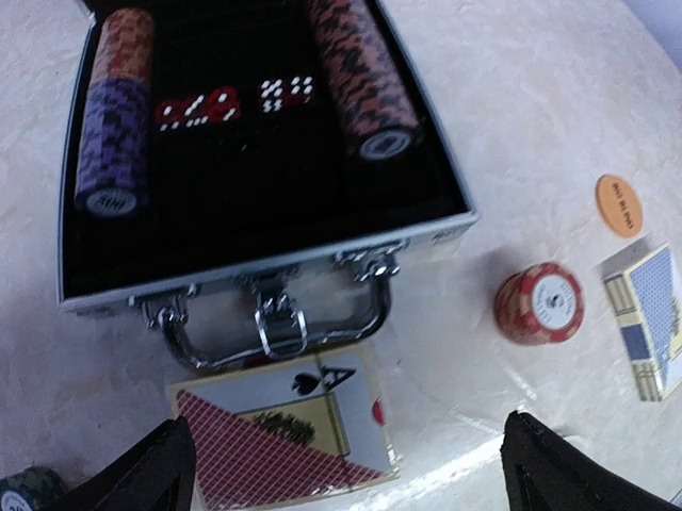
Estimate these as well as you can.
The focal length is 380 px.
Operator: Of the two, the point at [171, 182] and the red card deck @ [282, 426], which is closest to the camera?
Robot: The nearer to the camera, of the point at [171, 182] and the red card deck @ [282, 426], is the red card deck @ [282, 426].
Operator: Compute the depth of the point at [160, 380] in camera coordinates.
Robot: From the viewpoint of this photo, the point at [160, 380] is 7 in away.
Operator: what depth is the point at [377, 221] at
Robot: From the look of it, the point at [377, 221] is 6 in from the camera.
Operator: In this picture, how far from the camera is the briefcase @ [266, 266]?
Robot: The camera is separated from the briefcase @ [266, 266] by 6 in.
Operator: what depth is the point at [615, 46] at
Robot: The estimated depth of the point at [615, 46] from the camera is 11 in.
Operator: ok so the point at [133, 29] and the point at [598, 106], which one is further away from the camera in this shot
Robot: In terms of distance to the camera, between the point at [133, 29] and the point at [598, 106] the larger belongs to the point at [598, 106].
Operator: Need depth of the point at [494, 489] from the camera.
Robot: The distance from the camera to the point at [494, 489] is 6 in.
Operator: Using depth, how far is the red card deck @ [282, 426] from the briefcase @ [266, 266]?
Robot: The Euclidean distance from the red card deck @ [282, 426] to the briefcase @ [266, 266] measures 3 in.
